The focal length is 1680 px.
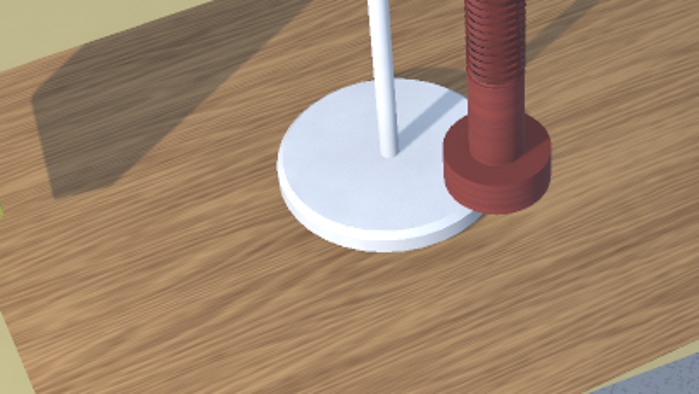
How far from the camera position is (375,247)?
76.2 centimetres

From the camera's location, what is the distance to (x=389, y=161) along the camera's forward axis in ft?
2.581

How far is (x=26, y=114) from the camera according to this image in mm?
846

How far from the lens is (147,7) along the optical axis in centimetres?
89.7
